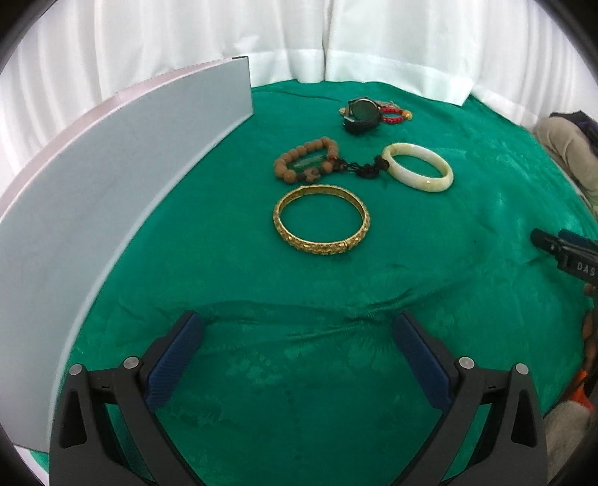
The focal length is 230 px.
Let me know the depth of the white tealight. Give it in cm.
White tealight not found

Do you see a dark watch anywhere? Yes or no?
Yes

